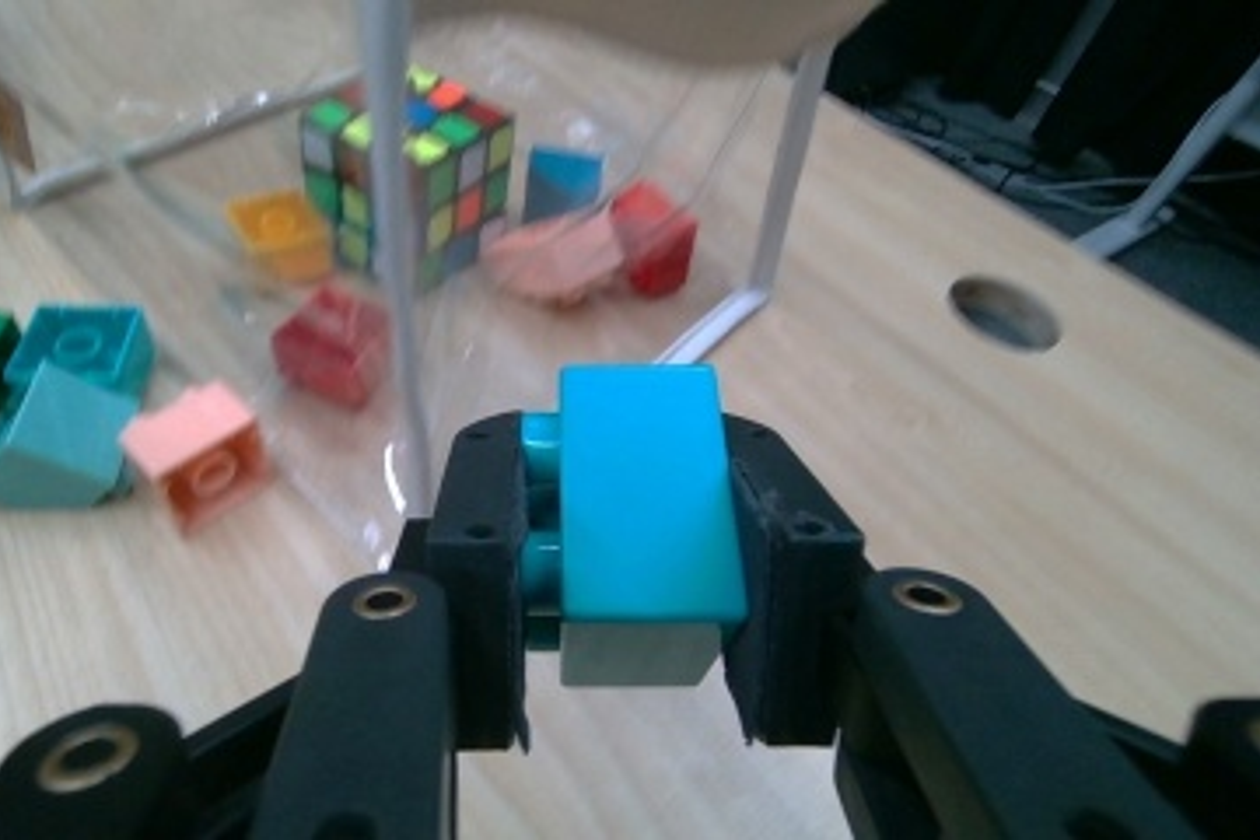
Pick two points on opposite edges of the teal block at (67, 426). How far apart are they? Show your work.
True size ≈ 3.7 cm
Opposite edges: (36, 504), (86, 381)
Size in pixels = √((86 - 36)² + (504 - 381)²) = 133 px
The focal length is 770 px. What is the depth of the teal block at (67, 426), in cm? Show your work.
Distance = focal length × true size / size in pixels = 770 × 3.7 / 133 = 21.4 cm
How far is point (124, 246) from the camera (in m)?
0.297
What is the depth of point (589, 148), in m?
0.382
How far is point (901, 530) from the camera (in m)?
0.254
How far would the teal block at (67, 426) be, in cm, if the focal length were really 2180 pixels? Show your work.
Distance = focal length × true size / size in pixels = 2180 × 3.7 / 133 = 60.6 cm
